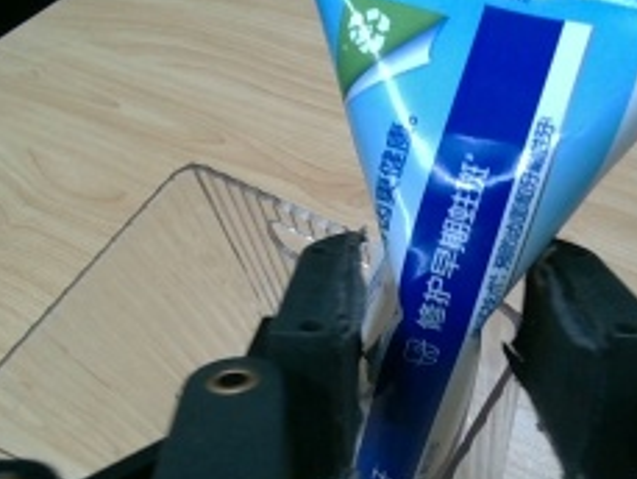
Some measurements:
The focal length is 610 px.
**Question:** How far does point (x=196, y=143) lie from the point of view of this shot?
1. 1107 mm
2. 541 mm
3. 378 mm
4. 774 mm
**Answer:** 3

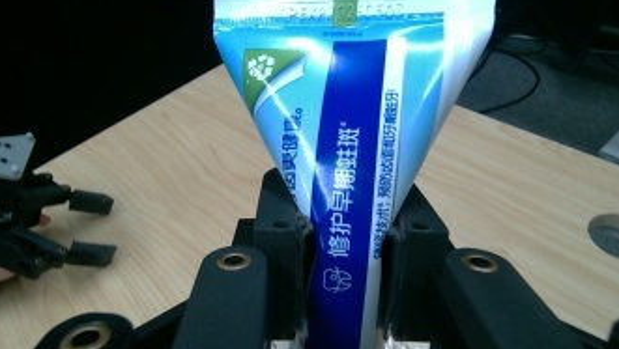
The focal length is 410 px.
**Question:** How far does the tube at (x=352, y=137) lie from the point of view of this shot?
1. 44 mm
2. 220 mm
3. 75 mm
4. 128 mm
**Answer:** 3

